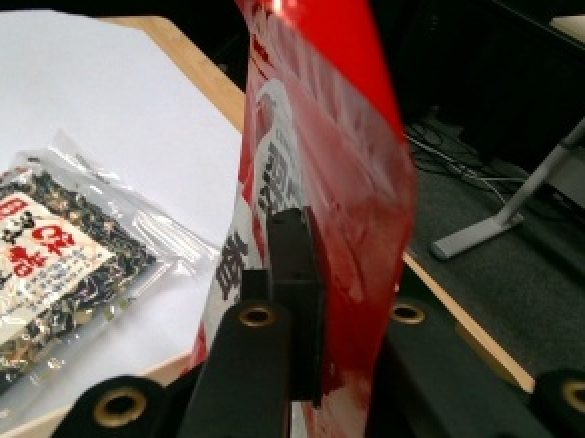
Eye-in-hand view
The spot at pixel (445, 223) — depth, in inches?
Depth: 64.2 in.
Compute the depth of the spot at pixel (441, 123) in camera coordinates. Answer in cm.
The camera is 218.3 cm from the spot at pixel (441, 123).
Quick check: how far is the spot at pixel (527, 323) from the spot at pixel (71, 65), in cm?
Estimated: 143.0 cm.
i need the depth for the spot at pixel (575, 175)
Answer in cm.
That's 143.1 cm.
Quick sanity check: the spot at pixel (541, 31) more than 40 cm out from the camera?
yes
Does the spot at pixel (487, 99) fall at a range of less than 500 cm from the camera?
yes
